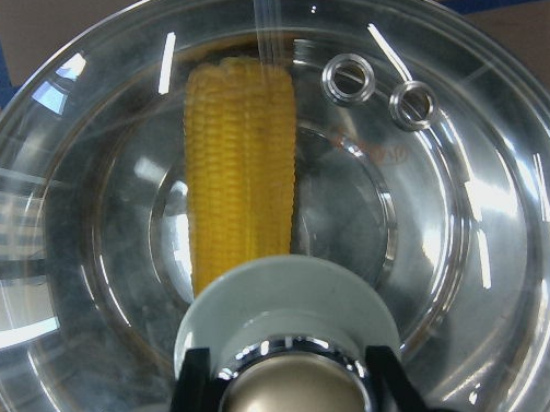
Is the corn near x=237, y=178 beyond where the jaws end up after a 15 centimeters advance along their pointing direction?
No.
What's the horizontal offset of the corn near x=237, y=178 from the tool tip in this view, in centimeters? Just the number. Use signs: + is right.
-1.7
